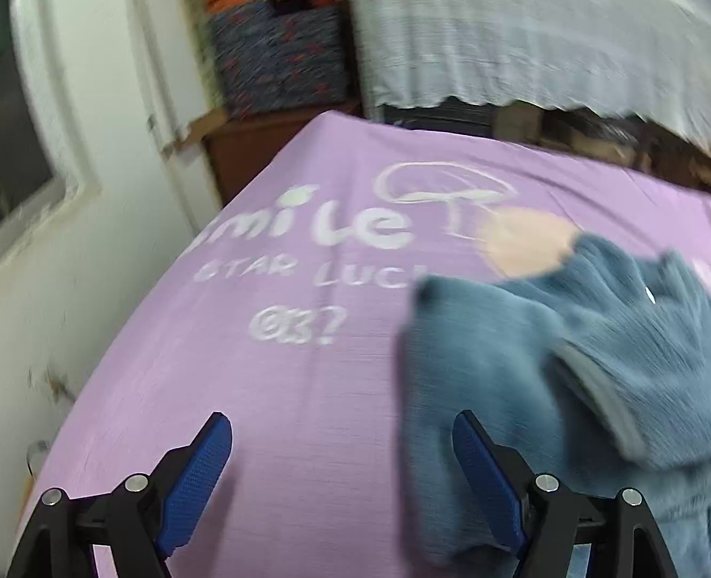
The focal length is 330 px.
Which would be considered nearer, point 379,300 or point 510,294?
point 510,294

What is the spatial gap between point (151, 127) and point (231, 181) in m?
0.425

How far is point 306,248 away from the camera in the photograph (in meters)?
0.260

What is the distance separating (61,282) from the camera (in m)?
0.645

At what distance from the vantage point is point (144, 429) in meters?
0.151

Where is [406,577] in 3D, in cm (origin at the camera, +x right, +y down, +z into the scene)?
(2.3, 11.8, 9.6)

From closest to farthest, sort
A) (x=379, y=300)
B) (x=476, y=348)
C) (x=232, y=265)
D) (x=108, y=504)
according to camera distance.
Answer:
(x=108, y=504) → (x=476, y=348) → (x=379, y=300) → (x=232, y=265)

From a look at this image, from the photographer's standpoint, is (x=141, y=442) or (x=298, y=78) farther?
(x=298, y=78)

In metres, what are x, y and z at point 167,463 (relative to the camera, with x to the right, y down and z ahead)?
(-0.054, 0.048, 0.073)

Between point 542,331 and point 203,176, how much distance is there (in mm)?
1331

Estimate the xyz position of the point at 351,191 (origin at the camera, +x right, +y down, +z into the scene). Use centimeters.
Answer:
(-0.4, -9.9, 32.4)

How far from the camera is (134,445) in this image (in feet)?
0.465

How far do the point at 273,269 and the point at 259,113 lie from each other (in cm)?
118.7

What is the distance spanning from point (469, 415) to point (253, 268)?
7.74 inches

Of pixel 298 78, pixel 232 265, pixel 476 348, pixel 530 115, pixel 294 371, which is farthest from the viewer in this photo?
pixel 298 78

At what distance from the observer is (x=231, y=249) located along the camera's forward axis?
0.885 ft

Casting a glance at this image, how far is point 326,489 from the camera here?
0.130 metres

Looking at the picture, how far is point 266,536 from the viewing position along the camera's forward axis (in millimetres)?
113

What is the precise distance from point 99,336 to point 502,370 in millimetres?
1074

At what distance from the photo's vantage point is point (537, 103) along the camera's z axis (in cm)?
78.6

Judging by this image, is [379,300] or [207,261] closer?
[379,300]

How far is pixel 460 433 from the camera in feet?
0.337

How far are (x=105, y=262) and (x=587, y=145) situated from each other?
63.20 inches
